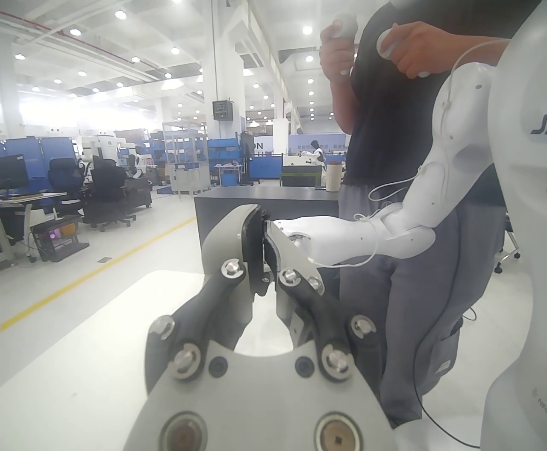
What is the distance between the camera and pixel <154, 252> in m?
2.50 metres
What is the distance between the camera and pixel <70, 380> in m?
0.39 metres
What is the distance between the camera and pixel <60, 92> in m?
5.35 metres
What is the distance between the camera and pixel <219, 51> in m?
5.66 metres
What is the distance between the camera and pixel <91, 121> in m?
5.99 metres
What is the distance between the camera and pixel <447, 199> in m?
0.36 metres
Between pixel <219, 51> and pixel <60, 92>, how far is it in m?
4.80 metres
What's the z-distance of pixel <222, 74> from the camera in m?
5.86 metres
